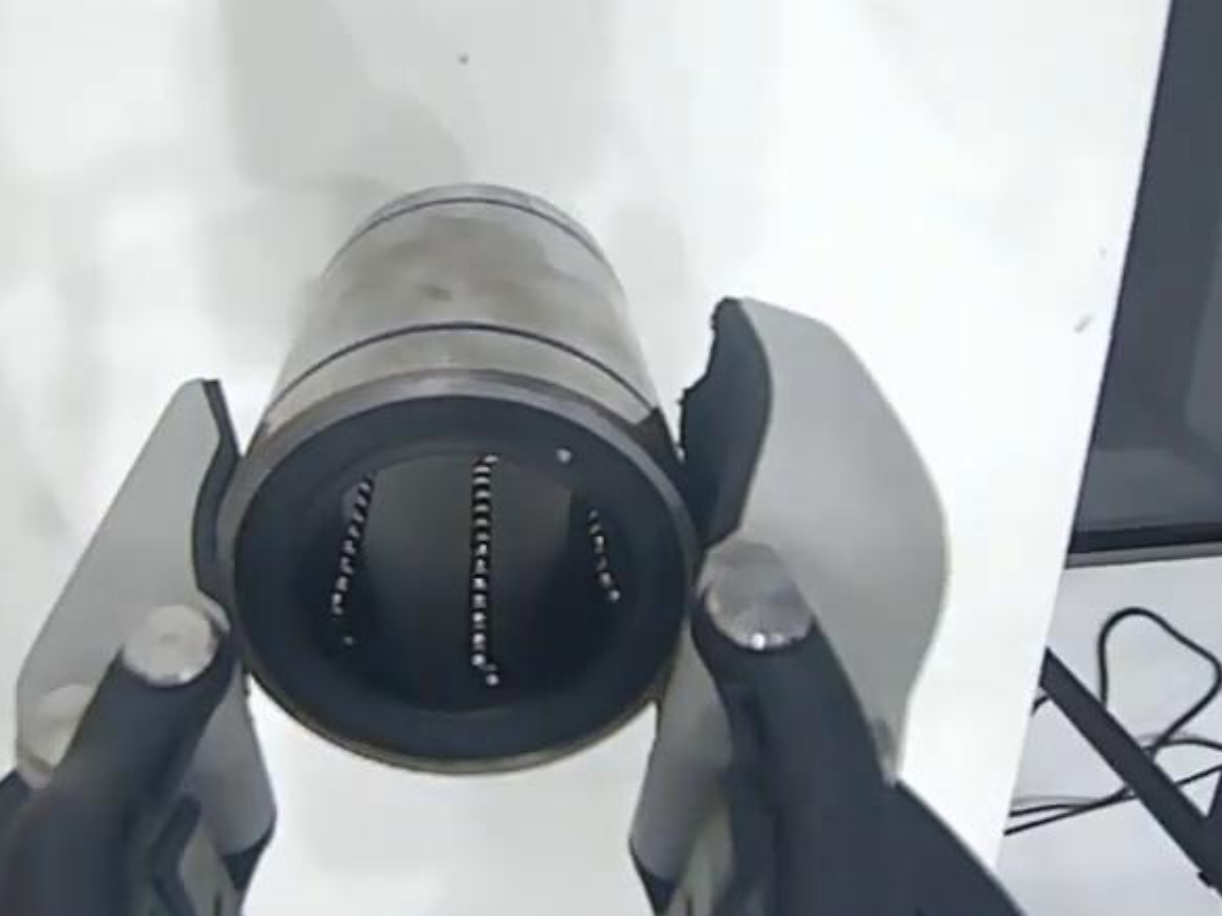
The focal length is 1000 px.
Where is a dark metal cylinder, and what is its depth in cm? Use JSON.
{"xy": [460, 539], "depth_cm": 10.6}
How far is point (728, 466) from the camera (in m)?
0.099
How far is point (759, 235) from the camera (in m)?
0.199
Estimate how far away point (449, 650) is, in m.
0.107
